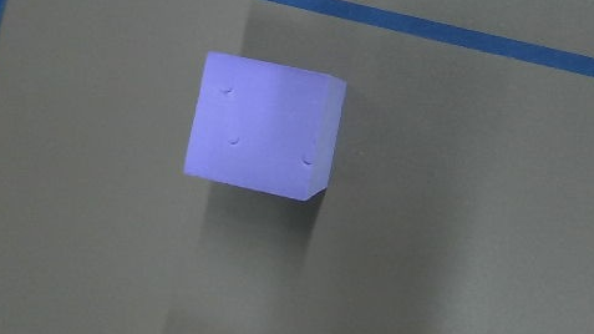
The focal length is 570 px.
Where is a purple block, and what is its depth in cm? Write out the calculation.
Location: (265, 125)
Edges: (252, 189), (278, 65)
Size in pixels = sqrt((278 - 252)**2 + (189 - 65)**2) = 127 px
True size ~ 5.9 cm
Distance = focal length * true size / size in pixels = 570 * 5.9 / 127 = 26.5 cm
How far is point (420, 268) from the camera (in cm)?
31.7
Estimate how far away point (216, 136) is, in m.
0.272
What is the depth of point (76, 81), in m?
0.349
